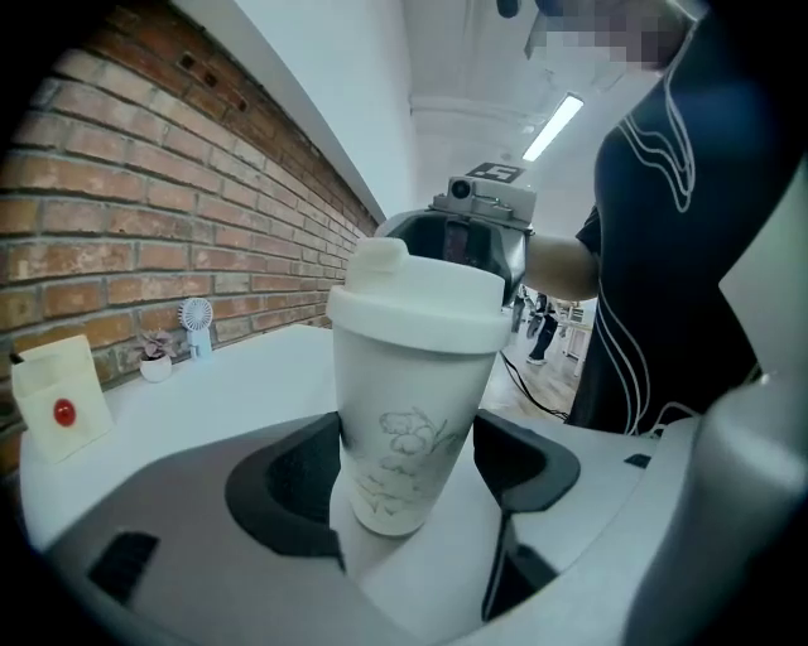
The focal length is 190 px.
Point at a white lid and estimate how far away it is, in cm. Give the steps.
Location: (397, 297)
Edge pixels: (409, 346), (437, 260)
Size in the image = sqrt((437 - 409)**2 + (346 - 260)**2) = 90 px
Actual size ~ 2.5 cm
Depth = focal length * actual size / size in the image = 190 * 2.5 / 90 = 5.3 cm
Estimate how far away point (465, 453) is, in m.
0.199
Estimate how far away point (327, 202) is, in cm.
74.9
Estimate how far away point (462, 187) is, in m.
0.159
